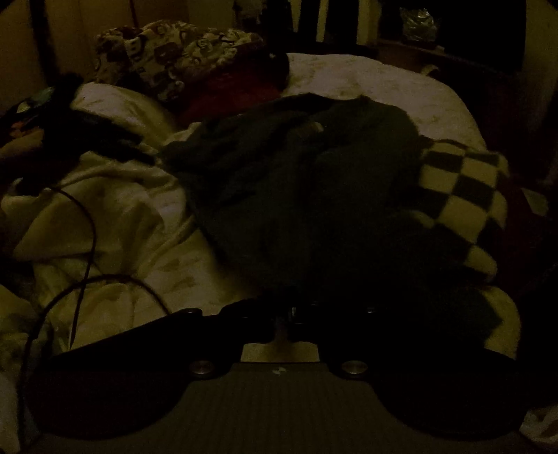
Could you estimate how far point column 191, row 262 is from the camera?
29.7 centimeters.

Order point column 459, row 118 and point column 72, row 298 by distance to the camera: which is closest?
Point column 72, row 298.

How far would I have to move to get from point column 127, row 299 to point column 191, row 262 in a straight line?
9.2 centimeters.

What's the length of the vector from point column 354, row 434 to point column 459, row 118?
69.5 centimeters.

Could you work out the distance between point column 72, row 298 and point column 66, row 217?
11.5 centimeters.

